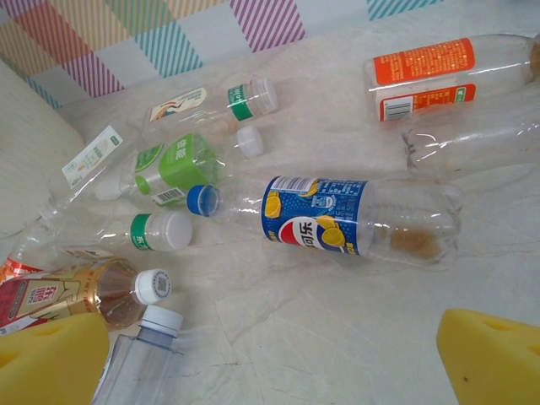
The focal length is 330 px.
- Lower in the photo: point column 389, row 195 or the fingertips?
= The fingertips
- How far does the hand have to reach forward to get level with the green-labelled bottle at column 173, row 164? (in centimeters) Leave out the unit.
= 25.8
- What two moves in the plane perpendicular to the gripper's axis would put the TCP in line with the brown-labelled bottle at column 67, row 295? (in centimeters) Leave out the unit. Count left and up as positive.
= [+17.6, -12.7]
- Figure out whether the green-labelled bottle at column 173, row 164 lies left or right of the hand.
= left
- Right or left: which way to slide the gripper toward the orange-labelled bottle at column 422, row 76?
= right
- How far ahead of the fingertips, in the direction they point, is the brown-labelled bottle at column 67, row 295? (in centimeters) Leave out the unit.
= 15.4
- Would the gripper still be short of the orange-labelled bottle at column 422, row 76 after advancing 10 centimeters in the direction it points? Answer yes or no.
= Yes
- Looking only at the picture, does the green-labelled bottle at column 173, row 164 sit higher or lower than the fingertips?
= Higher
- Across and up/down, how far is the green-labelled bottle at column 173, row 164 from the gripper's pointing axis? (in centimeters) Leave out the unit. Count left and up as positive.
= [+9.9, -4.3]
